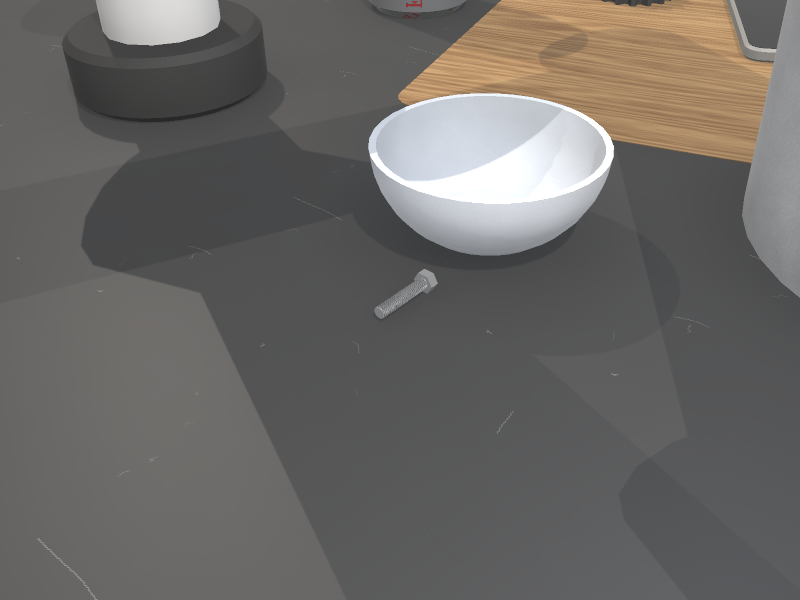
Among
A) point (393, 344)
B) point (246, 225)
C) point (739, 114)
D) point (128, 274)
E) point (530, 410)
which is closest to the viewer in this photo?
point (530, 410)

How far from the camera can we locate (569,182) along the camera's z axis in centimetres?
36.8

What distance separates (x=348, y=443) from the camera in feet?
0.881

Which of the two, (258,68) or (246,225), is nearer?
(246,225)

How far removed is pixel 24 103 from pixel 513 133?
0.281 metres

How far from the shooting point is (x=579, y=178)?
1.189 feet

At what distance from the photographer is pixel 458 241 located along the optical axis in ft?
1.074

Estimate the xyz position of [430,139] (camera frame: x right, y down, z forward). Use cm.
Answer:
(1.4, -7.1, 38.4)

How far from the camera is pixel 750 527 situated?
240 millimetres

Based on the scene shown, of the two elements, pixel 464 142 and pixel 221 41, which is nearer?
pixel 464 142

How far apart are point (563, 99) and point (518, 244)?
0.177 meters

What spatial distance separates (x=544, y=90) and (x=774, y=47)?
0.145 meters

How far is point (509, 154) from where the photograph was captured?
1.273 feet

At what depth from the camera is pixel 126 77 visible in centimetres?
44.2

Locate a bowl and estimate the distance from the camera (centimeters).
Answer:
(490, 166), 39.0 centimeters

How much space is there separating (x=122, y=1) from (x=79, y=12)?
193 millimetres

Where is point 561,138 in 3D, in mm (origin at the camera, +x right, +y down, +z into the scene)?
(70, -70, 374)

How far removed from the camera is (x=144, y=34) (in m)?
0.452
